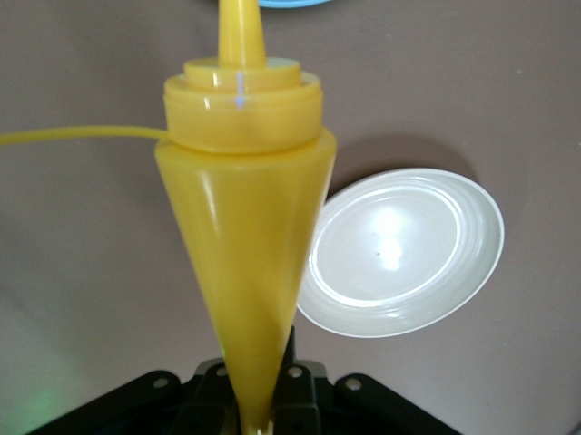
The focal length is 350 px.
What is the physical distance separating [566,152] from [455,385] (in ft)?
1.132

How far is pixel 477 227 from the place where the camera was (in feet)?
1.046

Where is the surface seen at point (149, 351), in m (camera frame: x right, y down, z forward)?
(-0.160, 0.148, 0.390)

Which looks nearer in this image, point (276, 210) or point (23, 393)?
point (276, 210)

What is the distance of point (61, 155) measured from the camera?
0.263 meters

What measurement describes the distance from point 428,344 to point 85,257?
1.290 ft

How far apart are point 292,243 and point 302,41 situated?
0.618 feet

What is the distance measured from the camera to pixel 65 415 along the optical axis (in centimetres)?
9.4

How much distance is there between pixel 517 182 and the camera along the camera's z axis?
1.037ft

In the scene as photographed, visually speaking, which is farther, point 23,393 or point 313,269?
point 23,393

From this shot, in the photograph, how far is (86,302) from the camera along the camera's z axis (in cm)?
34.3

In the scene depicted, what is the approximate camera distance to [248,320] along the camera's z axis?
0.330ft

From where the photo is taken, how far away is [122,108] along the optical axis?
9.82 inches

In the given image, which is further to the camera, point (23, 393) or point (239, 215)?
point (23, 393)

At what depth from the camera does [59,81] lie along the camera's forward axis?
23.6cm

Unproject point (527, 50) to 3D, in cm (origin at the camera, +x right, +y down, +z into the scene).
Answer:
(17.2, -12.4, 25.5)

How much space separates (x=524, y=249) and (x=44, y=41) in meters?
0.447
